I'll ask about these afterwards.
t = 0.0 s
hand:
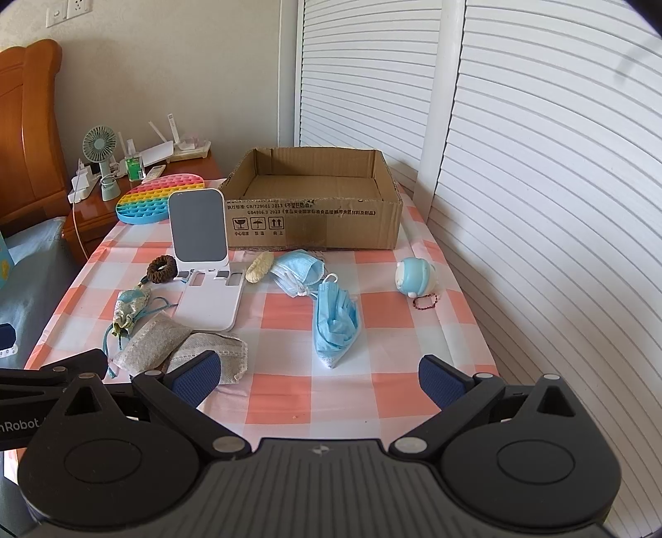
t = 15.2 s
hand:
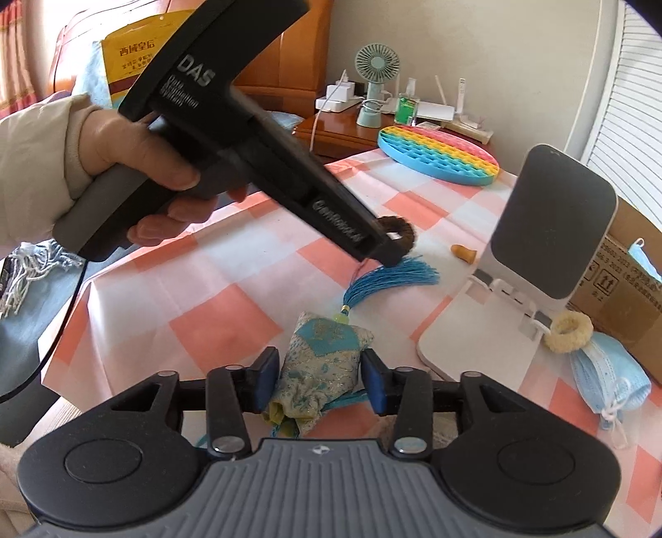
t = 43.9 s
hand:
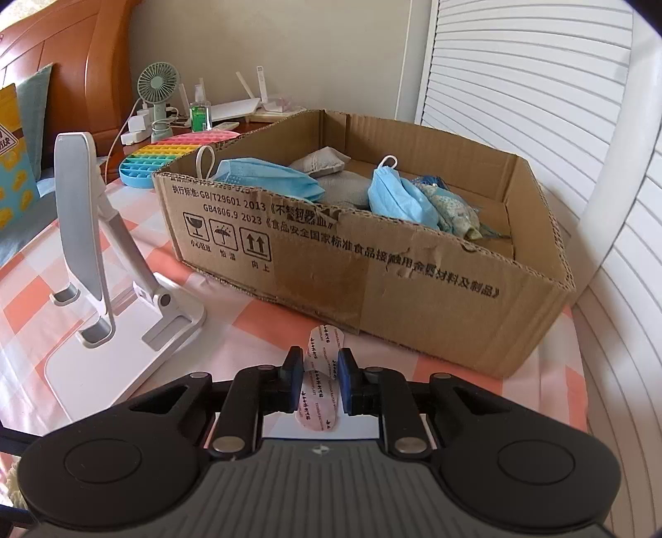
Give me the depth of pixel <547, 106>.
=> approx. 278 millimetres
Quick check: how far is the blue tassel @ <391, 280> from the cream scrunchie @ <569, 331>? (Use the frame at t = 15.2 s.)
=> approx. 149 millimetres
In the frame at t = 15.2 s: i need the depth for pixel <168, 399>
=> approx. 69 millimetres
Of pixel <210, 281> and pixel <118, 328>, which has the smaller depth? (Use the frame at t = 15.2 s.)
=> pixel <118, 328>
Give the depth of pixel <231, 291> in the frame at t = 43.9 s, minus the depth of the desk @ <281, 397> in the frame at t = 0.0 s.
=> -56 millimetres
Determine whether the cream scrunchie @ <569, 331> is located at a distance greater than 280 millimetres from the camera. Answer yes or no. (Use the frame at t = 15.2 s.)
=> no
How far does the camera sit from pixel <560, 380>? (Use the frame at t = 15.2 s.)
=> approx. 167 millimetres
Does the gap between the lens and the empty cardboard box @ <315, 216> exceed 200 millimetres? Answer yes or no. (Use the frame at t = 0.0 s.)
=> yes
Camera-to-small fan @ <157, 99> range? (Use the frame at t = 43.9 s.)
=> approx. 539 millimetres
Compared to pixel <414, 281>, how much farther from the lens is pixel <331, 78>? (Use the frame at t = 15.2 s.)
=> approx. 624 millimetres
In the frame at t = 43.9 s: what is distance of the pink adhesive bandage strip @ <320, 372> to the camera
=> approx. 138 millimetres
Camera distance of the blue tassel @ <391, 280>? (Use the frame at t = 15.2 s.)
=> approx. 227 millimetres
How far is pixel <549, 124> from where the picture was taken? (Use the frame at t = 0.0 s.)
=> approx. 267 millimetres
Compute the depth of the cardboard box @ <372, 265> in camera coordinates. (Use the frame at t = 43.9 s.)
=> approx. 144 millimetres
